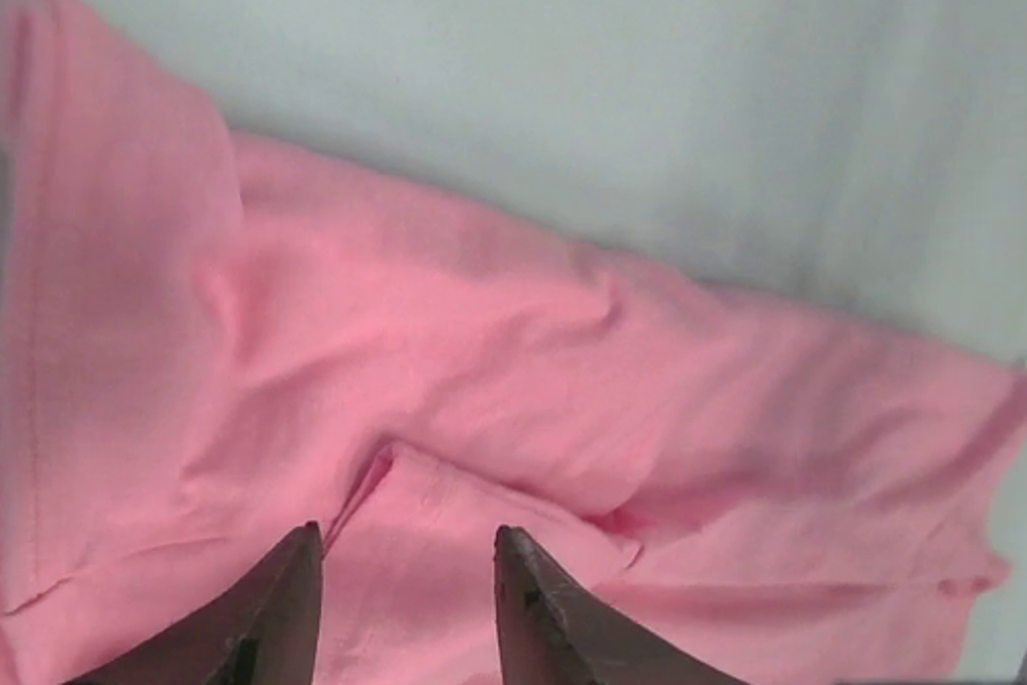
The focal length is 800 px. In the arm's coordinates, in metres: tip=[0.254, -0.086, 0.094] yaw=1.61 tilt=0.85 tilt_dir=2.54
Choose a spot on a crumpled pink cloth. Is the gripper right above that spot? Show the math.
Crumpled pink cloth: pixel (468, 364)
Where the gripper would land: (259, 471)
Offset right in the image ≈ 0.064 m
Offset up in the image ≈ 0.023 m
Image right, in the arm's axes = (cos(yaw), sin(yaw)) = (cos(1.61), sin(1.61)) = (-0.039, 0.999)
Image up, in the arm's axes = (-sin(yaw), cos(yaw)) = (-0.999, -0.039)
Move = offset right × image right + offset up × image up = 0.064 × (-0.039, 0.999) + 0.023 × (-0.999, -0.039) = (-0.025, 0.063) m
Target = tip + move = (0.254, -0.086) + (-0.025, 0.063) = (0.229, -0.023) m
Distance to move = √((-0.025)² + 0.063²) = 0.068 m
Lined up (within 0.02 m)? 0.068 ≥ 0.02, so no
